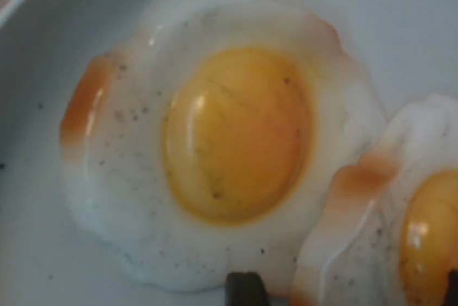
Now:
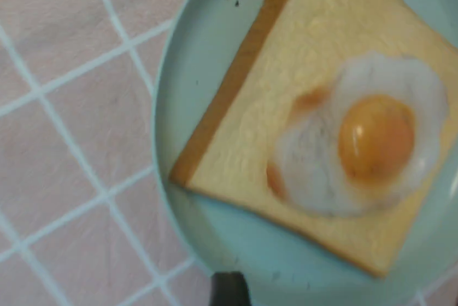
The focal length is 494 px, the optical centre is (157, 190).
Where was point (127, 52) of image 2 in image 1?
out of view
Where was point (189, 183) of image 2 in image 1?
out of view
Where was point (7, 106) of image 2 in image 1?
out of view
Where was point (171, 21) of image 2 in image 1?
out of view
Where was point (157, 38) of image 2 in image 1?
out of view
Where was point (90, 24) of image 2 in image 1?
out of view
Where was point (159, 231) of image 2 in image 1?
out of view
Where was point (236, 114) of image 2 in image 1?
out of view
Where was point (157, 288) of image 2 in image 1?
out of view
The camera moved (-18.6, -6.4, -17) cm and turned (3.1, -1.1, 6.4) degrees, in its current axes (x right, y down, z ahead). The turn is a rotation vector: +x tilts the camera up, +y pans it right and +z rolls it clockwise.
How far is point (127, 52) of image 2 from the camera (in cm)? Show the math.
Same point in image 1: out of view, so can't triangulate
Estimated depth: about 19.7 cm
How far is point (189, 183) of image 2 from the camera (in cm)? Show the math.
Same point in image 1: out of view, so can't triangulate
Estimated depth: about 19.5 cm
